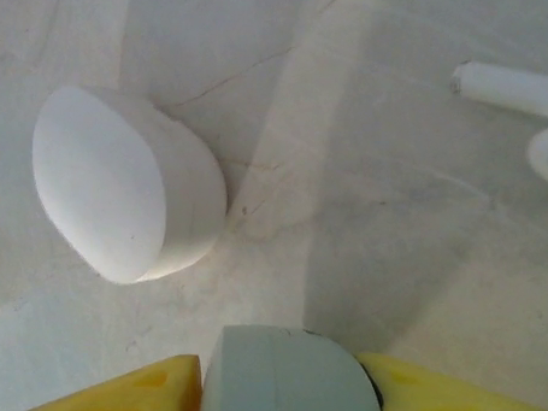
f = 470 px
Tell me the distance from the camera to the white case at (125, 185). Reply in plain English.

The distance from the camera to the white case at (125, 185) comes out to 10.7 cm.

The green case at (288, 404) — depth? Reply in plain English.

From the viewpoint of this photo, the green case at (288, 404) is 6.8 cm away.

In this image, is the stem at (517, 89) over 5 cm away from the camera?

yes

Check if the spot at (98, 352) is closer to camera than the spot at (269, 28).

no

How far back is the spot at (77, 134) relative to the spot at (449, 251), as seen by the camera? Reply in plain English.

The depth of the spot at (77, 134) exceeds that of the spot at (449, 251) by 2.6 cm.

